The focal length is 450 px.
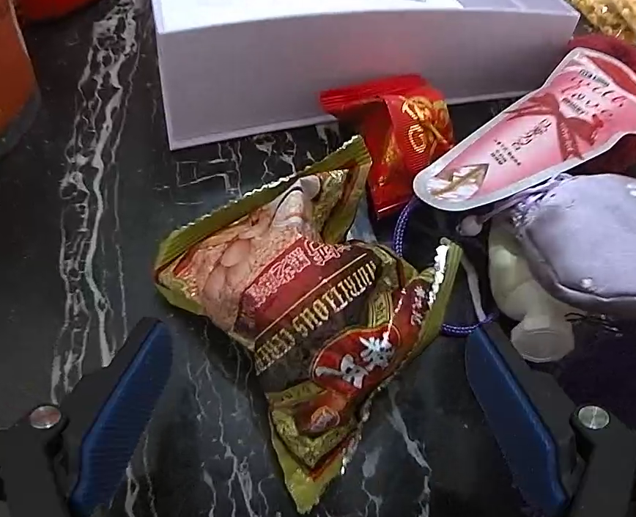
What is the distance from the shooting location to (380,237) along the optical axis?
174 millimetres

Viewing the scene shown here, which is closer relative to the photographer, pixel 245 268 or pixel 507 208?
pixel 245 268

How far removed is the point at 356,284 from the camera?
0.113 metres

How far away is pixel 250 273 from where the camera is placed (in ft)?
0.370

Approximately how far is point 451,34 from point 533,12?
5.1 cm

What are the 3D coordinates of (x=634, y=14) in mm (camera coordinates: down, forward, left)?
(-191, 262, -266)

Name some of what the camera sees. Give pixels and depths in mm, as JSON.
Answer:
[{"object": "open lilac box", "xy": [288, 59], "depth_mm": 168}, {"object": "small red packet", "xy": [405, 140], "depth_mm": 164}, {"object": "crumpled gold-and-red cereal packet", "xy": [310, 294], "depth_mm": 108}]

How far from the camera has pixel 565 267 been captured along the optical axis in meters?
0.105

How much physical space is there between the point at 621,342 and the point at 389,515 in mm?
86

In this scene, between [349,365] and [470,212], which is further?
[470,212]

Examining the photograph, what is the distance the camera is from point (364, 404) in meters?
0.118

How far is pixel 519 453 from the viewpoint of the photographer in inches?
3.18

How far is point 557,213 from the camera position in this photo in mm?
116

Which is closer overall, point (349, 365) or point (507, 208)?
point (349, 365)

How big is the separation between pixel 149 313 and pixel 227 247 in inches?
1.88

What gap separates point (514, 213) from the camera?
0.146 m

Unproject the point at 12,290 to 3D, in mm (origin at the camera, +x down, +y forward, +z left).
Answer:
(16, 145, 117)

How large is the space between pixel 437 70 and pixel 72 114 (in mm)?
184
